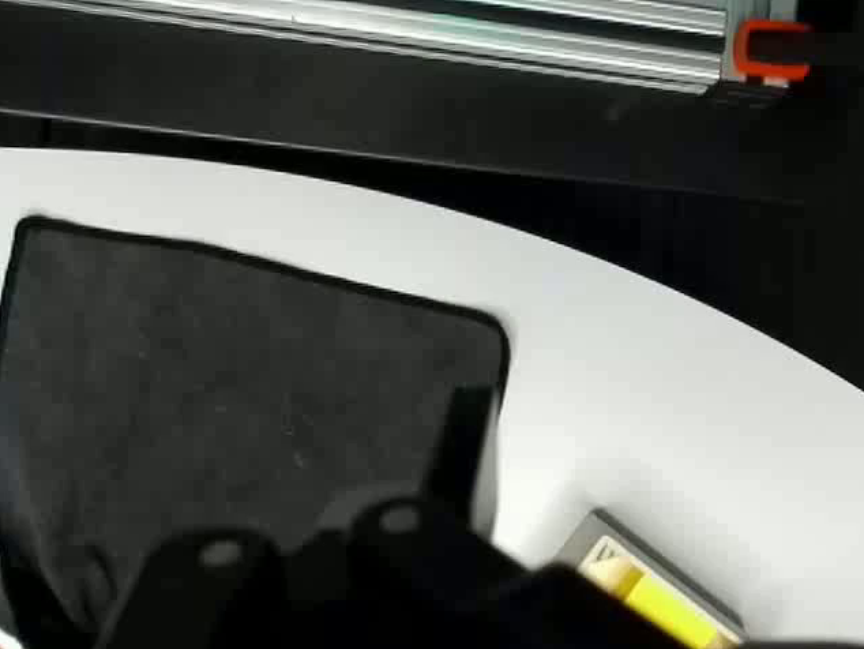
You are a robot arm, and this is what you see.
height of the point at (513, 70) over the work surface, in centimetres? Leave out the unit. 10
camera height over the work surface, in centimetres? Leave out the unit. 65
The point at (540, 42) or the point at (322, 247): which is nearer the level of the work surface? point at (322, 247)
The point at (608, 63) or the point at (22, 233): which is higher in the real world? point at (608, 63)
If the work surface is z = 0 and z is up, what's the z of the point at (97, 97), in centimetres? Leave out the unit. 9
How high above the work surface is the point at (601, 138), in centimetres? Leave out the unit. 9
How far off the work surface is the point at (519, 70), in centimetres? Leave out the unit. 10
